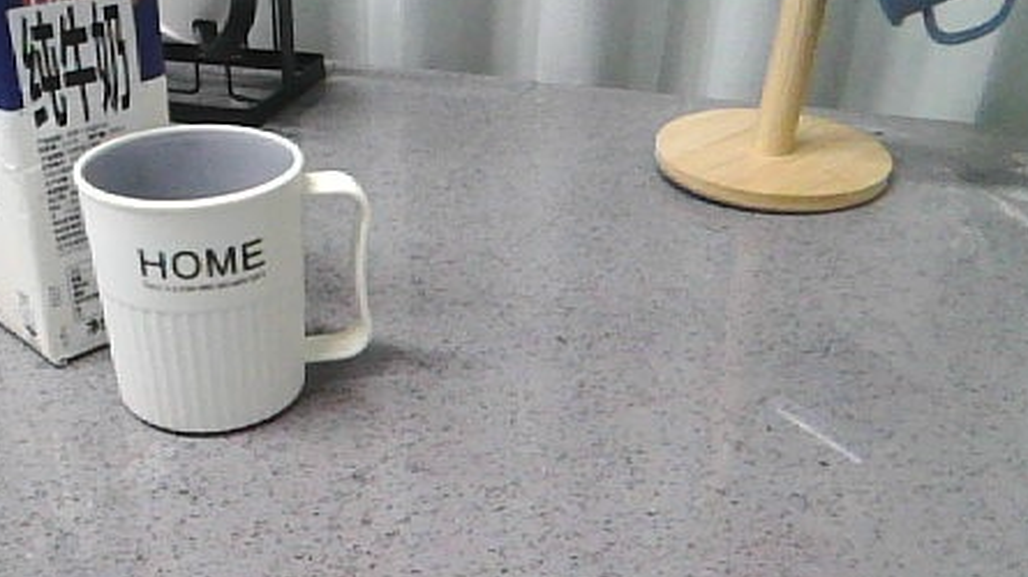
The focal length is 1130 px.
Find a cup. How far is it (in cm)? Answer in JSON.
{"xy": [195, 208], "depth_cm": 35.3}
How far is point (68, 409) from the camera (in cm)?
44.1
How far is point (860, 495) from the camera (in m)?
0.38
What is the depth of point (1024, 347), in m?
0.45
